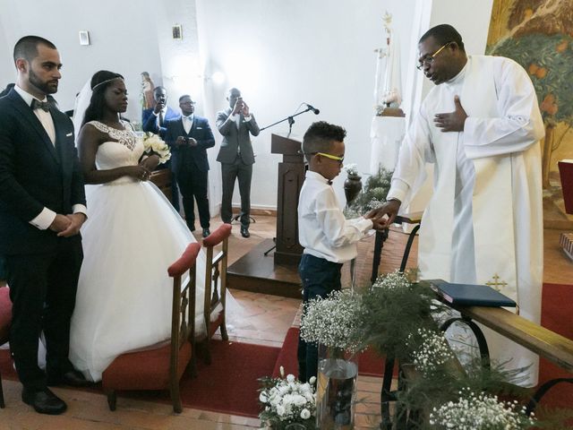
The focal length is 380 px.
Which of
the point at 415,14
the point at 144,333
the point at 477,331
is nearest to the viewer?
the point at 477,331

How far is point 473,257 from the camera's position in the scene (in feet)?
6.95

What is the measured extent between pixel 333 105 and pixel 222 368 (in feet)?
16.1

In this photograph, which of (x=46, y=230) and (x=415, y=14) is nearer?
(x=46, y=230)

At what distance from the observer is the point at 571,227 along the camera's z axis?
5539 mm

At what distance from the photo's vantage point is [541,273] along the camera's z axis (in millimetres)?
1976

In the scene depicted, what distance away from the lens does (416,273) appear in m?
1.41

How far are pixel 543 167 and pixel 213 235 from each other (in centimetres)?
524

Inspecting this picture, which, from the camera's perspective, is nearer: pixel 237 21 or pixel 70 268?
pixel 70 268

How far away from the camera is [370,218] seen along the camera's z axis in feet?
6.89

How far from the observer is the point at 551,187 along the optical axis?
5598 millimetres

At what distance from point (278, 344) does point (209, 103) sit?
480cm

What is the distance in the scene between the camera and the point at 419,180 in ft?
7.72

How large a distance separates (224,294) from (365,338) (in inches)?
80.9

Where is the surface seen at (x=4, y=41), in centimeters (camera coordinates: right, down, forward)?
(-425, -262, 580)

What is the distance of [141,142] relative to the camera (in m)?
2.77

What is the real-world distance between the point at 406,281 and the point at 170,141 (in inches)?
193

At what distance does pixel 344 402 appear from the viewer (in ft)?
4.00

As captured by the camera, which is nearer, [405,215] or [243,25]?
[405,215]

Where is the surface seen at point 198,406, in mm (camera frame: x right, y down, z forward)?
(-529, 1146, 2305)

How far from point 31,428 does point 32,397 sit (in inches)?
6.7

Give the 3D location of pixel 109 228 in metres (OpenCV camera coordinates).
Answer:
(-1.15, 0.09, 2.50)

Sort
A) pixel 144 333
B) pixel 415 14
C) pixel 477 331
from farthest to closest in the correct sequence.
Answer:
pixel 415 14 > pixel 144 333 > pixel 477 331
